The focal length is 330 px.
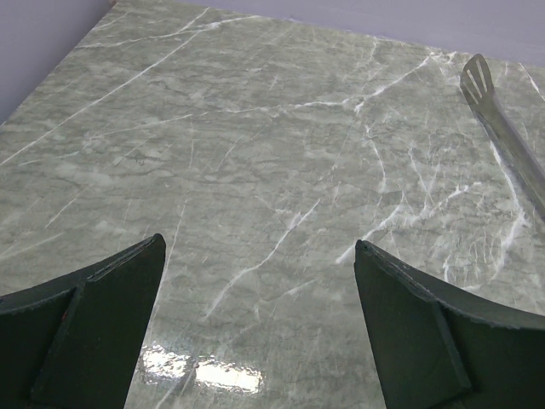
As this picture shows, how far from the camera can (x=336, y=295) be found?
234 mm

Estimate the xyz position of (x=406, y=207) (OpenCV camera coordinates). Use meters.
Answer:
(0.115, 0.001, 0.282)

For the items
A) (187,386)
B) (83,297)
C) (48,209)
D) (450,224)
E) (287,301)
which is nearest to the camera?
(83,297)

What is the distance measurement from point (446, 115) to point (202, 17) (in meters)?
0.321

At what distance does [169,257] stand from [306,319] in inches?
4.13

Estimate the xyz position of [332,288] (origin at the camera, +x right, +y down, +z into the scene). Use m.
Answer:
(0.043, 0.058, 0.236)

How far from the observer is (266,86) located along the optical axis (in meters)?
0.357

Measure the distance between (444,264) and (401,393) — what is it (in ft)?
0.611

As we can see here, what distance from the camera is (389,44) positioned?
0.428 metres

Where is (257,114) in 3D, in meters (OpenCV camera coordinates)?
(-0.014, -0.091, 0.331)

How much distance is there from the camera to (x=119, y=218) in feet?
0.829

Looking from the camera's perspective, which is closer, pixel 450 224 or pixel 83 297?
pixel 83 297

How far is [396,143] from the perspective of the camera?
326 millimetres

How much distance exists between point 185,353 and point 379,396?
0.121 meters

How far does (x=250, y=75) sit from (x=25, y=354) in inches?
13.69

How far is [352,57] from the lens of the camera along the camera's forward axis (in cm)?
40.3

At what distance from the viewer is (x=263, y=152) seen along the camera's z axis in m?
0.303

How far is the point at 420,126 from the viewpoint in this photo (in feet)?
1.125

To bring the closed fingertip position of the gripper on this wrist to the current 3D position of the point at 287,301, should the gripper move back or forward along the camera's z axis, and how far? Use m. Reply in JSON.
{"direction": "forward", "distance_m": 0.079}

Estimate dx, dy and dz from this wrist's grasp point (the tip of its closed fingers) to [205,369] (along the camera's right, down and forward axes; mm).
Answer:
(-34, 81, 51)

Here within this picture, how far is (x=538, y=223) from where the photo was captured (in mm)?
285

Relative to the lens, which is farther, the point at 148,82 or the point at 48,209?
the point at 148,82

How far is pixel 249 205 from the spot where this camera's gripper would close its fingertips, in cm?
12.2

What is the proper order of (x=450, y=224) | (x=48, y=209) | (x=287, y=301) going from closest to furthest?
1. (x=287, y=301)
2. (x=48, y=209)
3. (x=450, y=224)

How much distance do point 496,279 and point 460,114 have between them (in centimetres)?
19.4

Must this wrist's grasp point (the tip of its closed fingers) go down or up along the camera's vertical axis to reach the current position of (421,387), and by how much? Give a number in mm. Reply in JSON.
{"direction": "down", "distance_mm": 27}

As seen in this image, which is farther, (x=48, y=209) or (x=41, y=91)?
(x=41, y=91)
